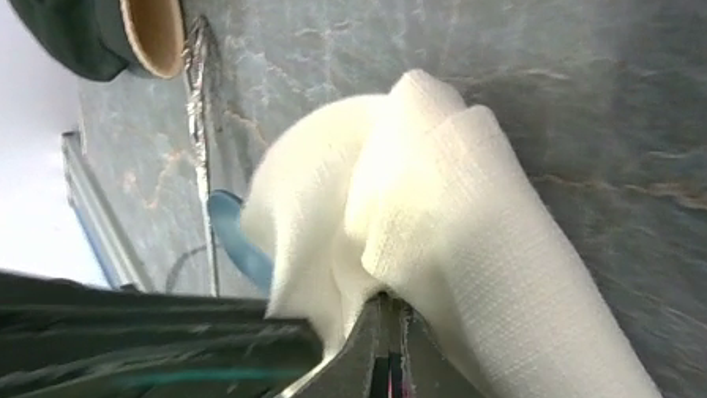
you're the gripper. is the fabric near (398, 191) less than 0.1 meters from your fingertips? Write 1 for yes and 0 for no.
1
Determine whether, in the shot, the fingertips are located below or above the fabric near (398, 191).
below
